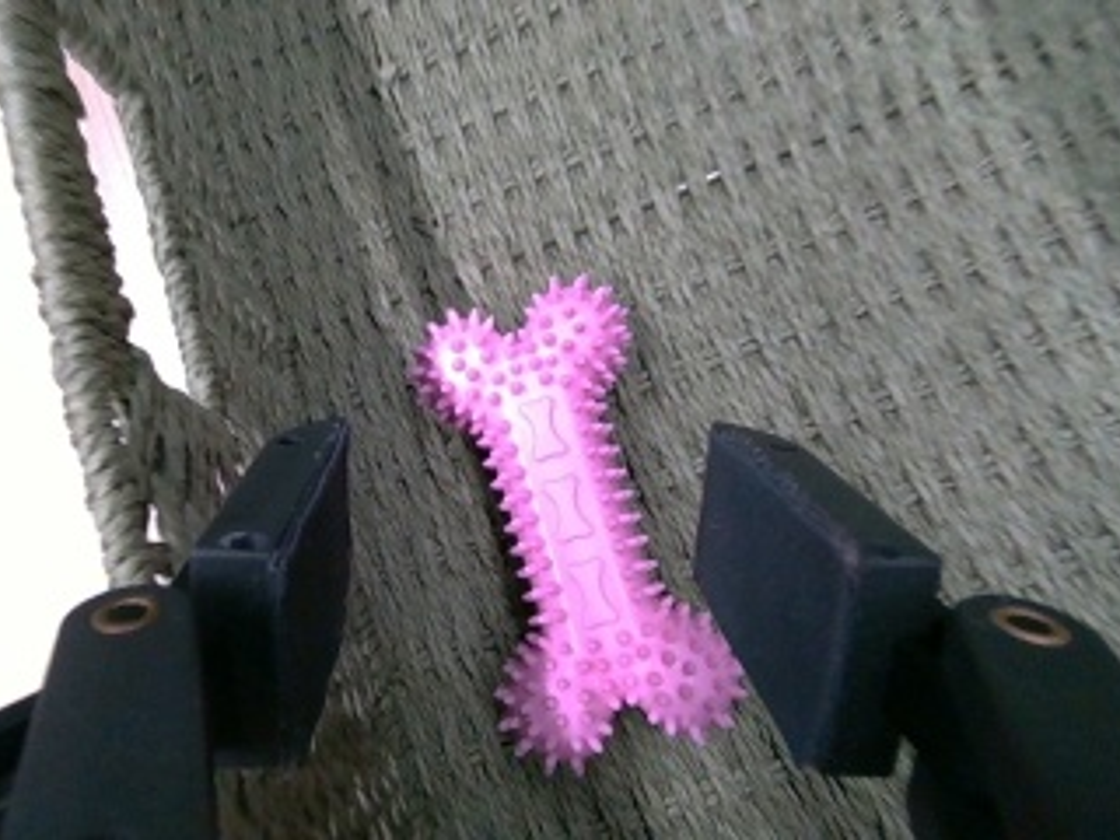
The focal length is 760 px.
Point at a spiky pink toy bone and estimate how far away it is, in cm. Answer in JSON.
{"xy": [568, 526], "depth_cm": 18.0}
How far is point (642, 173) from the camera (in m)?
0.224
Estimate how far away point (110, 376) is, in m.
0.113
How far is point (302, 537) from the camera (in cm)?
7.8
